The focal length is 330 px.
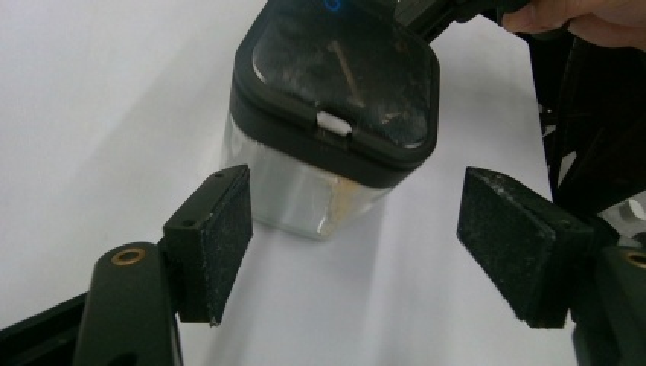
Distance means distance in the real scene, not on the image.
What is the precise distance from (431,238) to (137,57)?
0.208 metres

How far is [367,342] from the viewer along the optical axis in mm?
162

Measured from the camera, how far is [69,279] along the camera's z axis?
0.438 ft

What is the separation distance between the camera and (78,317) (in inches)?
2.46

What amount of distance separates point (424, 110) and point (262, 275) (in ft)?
0.344

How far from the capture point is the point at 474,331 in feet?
0.605

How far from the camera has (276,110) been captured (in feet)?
0.340

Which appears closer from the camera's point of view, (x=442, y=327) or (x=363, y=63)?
(x=363, y=63)

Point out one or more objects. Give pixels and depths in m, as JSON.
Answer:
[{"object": "jar", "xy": [305, 183], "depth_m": 0.130}, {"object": "small white latch", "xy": [332, 121], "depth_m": 0.107}]

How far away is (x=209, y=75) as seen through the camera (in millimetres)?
205

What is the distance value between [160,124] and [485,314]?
21.4cm

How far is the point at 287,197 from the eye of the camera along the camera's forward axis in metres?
0.144

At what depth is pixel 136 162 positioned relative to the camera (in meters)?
0.165

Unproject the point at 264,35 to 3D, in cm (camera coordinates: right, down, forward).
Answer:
(-2.0, -5.0, 11.3)

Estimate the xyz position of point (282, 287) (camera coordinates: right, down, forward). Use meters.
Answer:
(-0.019, 0.051, 0.160)

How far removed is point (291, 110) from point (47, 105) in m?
0.141

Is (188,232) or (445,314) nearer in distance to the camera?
(188,232)

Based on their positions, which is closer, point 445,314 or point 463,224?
point 463,224
